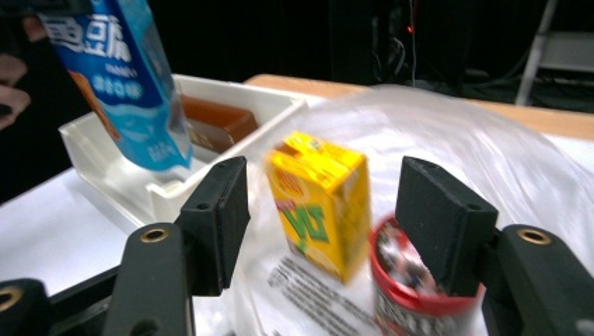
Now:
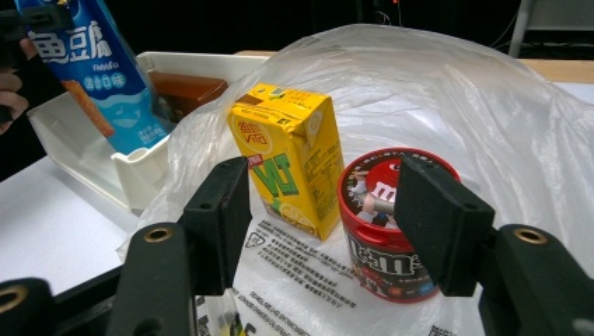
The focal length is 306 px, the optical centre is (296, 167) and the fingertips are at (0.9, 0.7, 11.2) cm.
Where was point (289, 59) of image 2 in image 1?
[325, 112]
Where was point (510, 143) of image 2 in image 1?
[536, 214]
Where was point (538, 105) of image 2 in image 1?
[565, 182]
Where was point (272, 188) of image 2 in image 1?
[300, 231]
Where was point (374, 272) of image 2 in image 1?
[401, 328]
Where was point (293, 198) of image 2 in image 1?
[321, 244]
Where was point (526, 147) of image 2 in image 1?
[552, 221]
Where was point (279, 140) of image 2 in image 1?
[316, 193]
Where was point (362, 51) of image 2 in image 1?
[394, 109]
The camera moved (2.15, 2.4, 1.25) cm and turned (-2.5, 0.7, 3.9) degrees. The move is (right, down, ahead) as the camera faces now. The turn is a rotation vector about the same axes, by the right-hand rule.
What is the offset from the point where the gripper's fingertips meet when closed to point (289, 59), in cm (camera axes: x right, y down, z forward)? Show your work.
Match in image 1: (325, 112)
Lens distortion: small
Without the rotation = (325, 112) rotated by (2.5, -0.7, -3.9) degrees = (317, 96)
Disparity in y = 96 - 59 = 37 px
Pixels from centre = 96 - 167 = -71 px
Depth = (focal length * move down - pixels from centre * move ahead) / disparity = (306 * 2.4 - (-71) * 1.25) / 37 = (734.4 - (-88.75)) / 37 = 823.15 / 37 = 22.2 cm
Right of the camera = (x - centre x) * depth / focal length = (289 - 296) * 22.2 / 306 = -0.5 cm
Down from the camera = (y - centre y) * depth / focal length = (59 - 167) * 22.2 / 306 = -7.8 cm
Offset = (right, down, depth) - fingertips = (-0.5, -7.8, 22.2) - (0.9, 0.7, 11.2) = (-1.4, -8.5, 11.0) cm
If I closed now, would that point be between the fingertips? no
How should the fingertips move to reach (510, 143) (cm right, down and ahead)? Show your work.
Match in image 1: (536, 214)
Lens distortion: small
Without the rotation = (536, 214) rotated by (2.5, -0.7, -3.9) degrees = (531, 184)
Disparity in y = 184 - 143 = 41 px
Pixels from centre = 184 - 167 = 17 px
Depth = (focal length * move down - pixels from centre * move ahead) / disparity = (306 * 2.4 - 17 * 1.25) / 41 = (734.4 - 21.25) / 41 = 713.15 / 41 = 17.4 cm
Right of the camera = (x - centre x) * depth / focal length = (510 - 296) * 17.4 / 306 = 12.2 cm
Down from the camera = (y - centre y) * depth / focal length = (143 - 167) * 17.4 / 306 = -1.4 cm
Offset = (right, down, depth) - fingertips = (12.2, -1.4, 17.4) - (0.9, 0.7, 11.2) = (11.3, -2.1, 6.2) cm
If I closed now, would that point be between the fingertips? no
